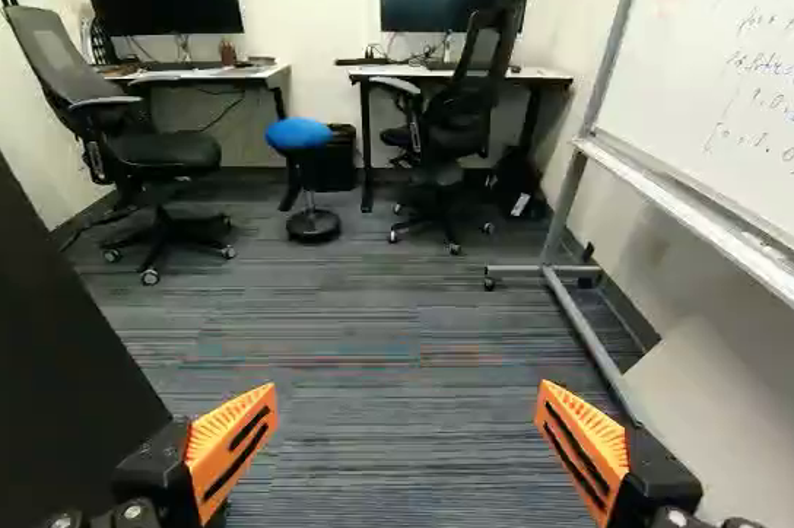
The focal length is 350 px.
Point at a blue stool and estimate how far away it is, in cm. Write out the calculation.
Position in the image: (295, 137)
Edge pixels: (298, 119), (308, 242)
Apparent span = sqrt((308 - 298)**2 + (242 - 119)**2) = 123 px
Physical span ~ 61.3 cm
Distance from the camera = focal length * physical span / apparent span = 350 * 61.3 / 123 = 174.4 cm
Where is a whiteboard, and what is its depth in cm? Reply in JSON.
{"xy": [730, 89], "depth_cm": 71.5}
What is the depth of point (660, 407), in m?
1.047
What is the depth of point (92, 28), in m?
2.018
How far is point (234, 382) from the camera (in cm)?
123.8
